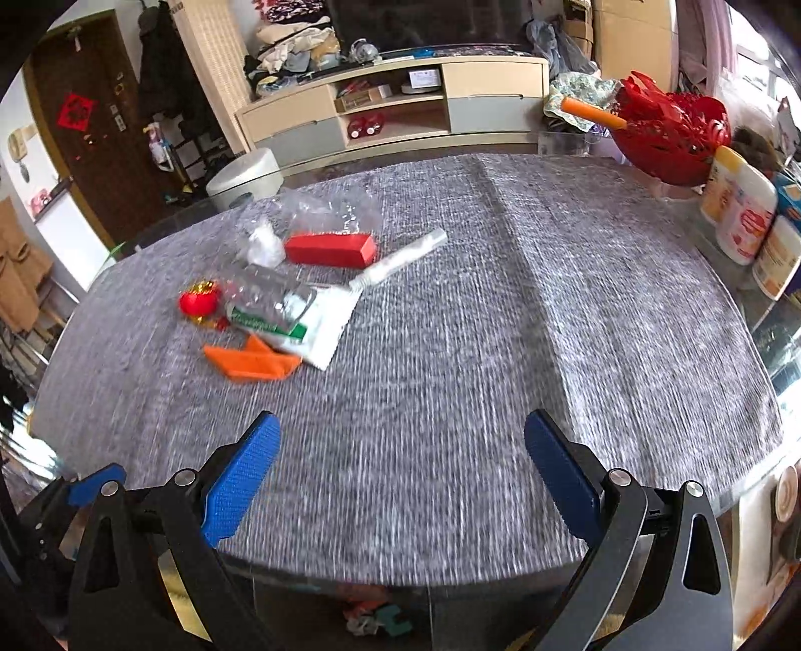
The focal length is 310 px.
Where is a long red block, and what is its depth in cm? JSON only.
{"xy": [354, 252], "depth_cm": 22.6}
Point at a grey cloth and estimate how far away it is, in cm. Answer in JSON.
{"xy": [565, 295], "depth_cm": 18.6}
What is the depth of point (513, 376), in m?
0.161
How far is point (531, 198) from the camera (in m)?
0.259
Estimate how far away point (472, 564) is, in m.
0.108
